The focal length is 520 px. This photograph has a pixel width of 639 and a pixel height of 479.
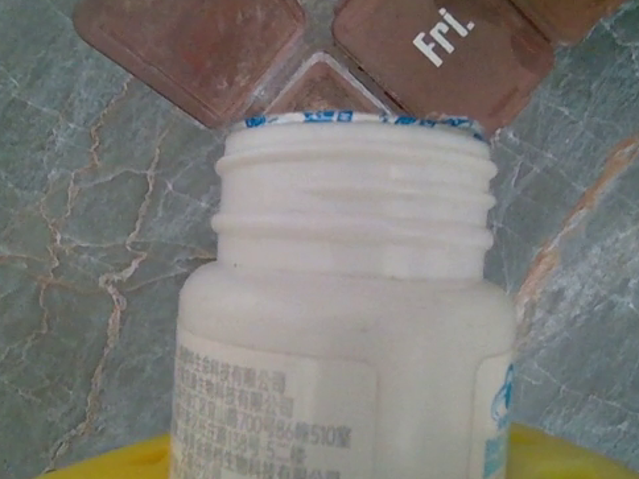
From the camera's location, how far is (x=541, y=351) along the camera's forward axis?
0.134m

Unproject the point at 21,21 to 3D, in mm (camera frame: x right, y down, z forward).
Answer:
(-68, -50, 120)

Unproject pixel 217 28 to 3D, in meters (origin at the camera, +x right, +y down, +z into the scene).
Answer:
(-0.016, -0.034, 0.084)

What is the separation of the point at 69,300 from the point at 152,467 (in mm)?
71

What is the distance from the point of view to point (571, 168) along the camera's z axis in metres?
0.127

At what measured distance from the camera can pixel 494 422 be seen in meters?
0.062

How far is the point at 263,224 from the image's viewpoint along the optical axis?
61 millimetres

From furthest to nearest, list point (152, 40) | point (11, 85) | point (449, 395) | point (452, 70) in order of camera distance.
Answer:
point (11, 85) > point (452, 70) > point (152, 40) > point (449, 395)

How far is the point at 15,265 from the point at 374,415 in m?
0.111

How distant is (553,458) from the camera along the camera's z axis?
0.070 metres

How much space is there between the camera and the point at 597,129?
12.6 centimetres

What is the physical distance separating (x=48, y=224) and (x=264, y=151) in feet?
0.294

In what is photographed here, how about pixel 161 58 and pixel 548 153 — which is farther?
pixel 548 153

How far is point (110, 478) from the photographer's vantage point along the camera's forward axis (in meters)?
0.070

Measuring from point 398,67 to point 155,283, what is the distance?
0.253 feet

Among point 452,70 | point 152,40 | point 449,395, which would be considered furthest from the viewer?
point 452,70

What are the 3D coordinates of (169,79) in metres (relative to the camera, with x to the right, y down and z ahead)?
(-0.024, -0.026, 0.085)

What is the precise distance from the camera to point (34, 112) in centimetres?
12.3

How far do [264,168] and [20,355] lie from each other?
0.106 metres

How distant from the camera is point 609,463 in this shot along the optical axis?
6.8 cm

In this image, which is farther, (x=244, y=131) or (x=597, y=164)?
(x=597, y=164)

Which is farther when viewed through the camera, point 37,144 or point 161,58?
point 37,144

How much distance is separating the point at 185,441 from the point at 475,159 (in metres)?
0.049
